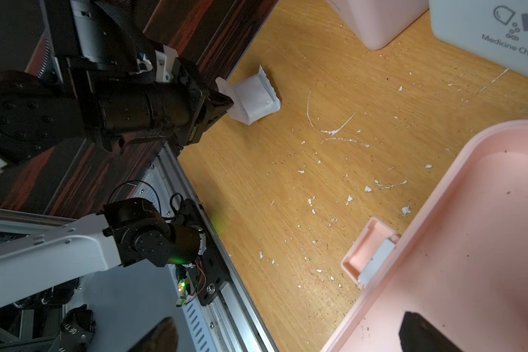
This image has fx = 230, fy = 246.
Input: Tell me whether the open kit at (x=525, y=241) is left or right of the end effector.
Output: Right
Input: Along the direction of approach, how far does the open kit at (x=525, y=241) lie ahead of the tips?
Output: 0.046 meters
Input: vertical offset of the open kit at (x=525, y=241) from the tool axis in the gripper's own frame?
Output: Up by 0.007 meters
